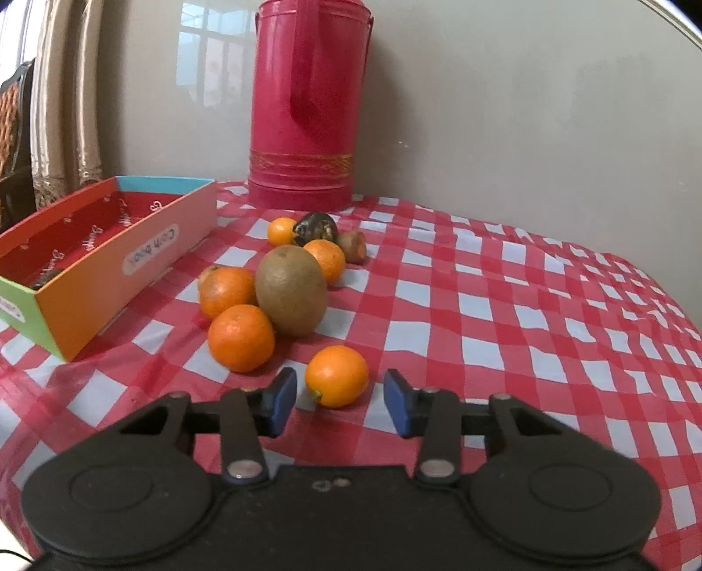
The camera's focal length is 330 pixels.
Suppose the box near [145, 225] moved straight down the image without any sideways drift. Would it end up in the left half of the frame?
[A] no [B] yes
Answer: B
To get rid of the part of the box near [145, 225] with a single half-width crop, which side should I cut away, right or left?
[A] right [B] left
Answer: B
